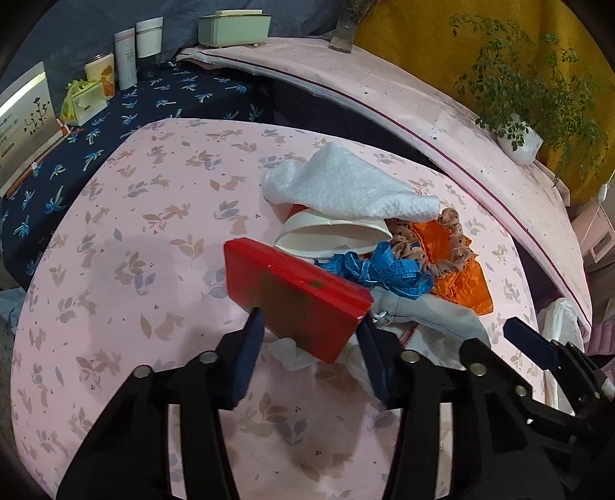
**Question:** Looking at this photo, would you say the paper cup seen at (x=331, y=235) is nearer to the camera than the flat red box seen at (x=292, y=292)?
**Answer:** no

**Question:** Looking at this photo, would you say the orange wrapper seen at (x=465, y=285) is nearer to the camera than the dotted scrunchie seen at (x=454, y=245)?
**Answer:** no

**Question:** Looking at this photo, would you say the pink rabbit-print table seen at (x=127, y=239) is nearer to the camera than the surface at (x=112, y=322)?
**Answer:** no

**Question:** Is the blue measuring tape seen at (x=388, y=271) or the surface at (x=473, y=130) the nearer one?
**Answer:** the blue measuring tape seen at (x=388, y=271)

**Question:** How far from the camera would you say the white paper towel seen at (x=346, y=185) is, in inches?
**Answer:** about 6.5 inches

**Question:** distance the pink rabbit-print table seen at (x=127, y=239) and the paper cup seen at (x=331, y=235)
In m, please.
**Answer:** about 0.191 metres

